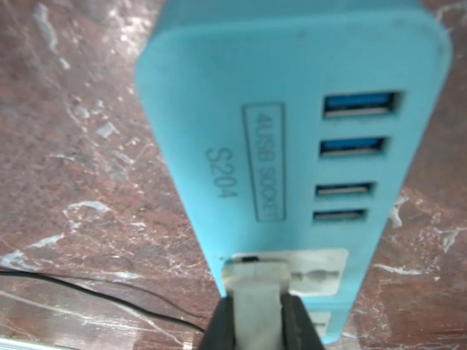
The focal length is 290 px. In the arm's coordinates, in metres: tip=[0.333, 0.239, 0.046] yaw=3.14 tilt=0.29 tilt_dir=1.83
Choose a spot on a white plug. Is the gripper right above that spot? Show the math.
White plug: pixel (258, 337)
Spot straight below the gripper: (253, 209)
Gap right in the picture ≈ -0.002 m
Gap up in the picture ≈ 0.016 m, after correcting for the viewing angle (in raw pixels, the point is below the landing spot)
Picture right, in the arm's axes = (cos(yaw), sin(yaw)) = (cos(3.14), sin(3.14)) = (-1.000, 0.002)
Picture up, in the arm's axes = (-sin(yaw), cos(yaw)) = (-0.002, -1.000)
Move = gap right × picture right + gap up × picture up = -0.002 × (-1.000, 0.002) + 0.016 × (-0.002, -1.000) = (0.002, -0.016) m
New position = tip + move = (0.333, 0.239) + (0.002, -0.016) = (0.335, 0.223) m
Distance to move = √(0.002² + (-0.016)²) = 0.016 m
Lined up (within 0.02 m)? 0.016 < 0.02, so yes
